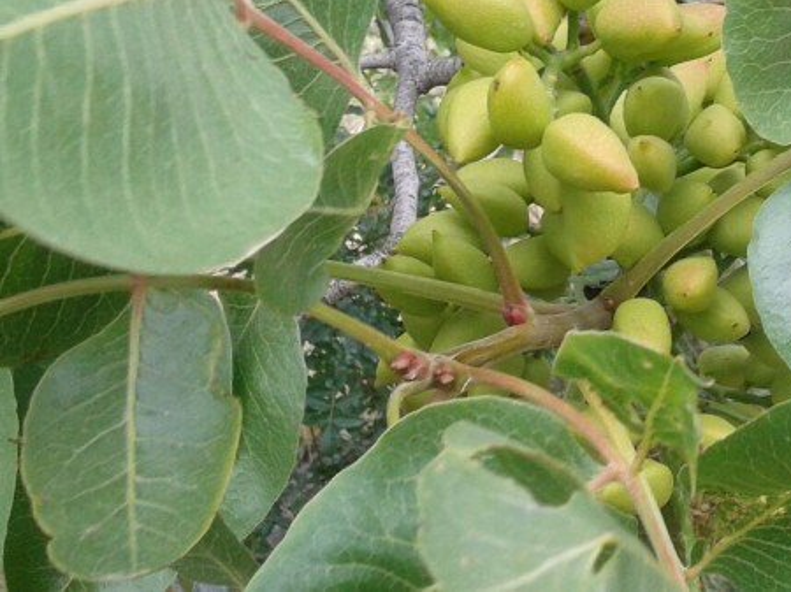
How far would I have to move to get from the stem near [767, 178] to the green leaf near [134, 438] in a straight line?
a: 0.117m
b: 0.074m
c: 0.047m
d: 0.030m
a
